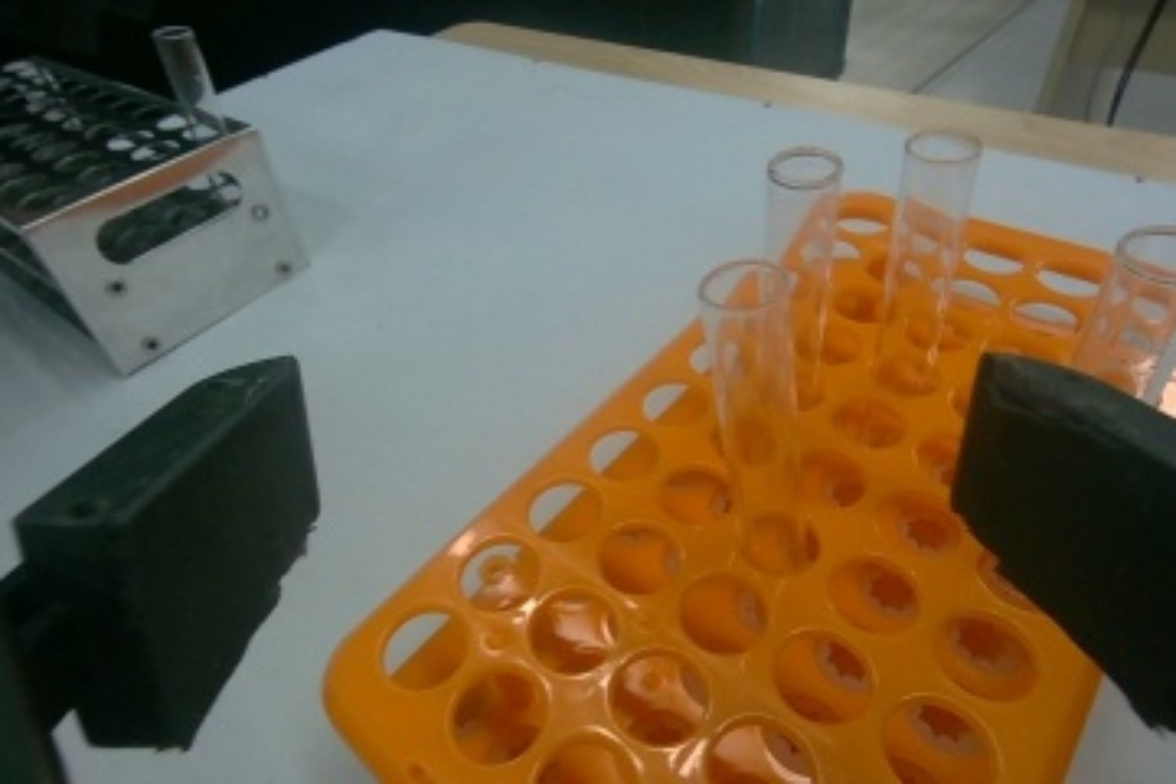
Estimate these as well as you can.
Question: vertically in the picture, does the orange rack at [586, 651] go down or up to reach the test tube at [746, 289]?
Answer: up

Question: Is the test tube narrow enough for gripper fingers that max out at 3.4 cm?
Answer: yes

